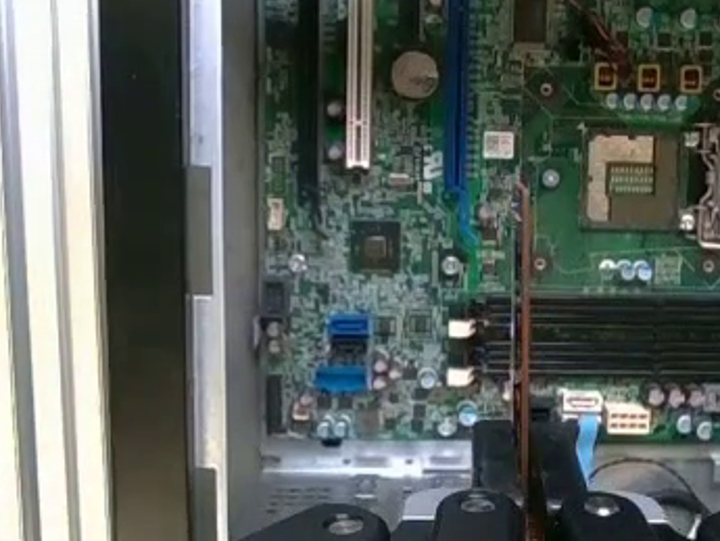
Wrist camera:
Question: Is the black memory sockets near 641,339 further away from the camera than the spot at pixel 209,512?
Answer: yes

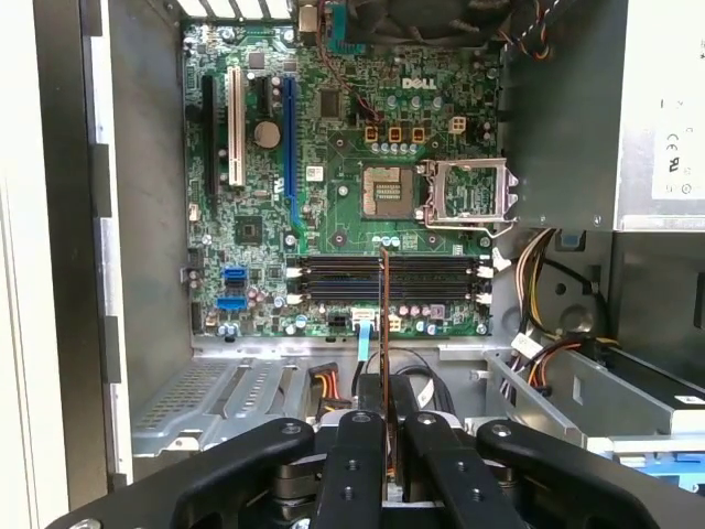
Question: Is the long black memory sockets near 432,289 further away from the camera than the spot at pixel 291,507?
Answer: yes

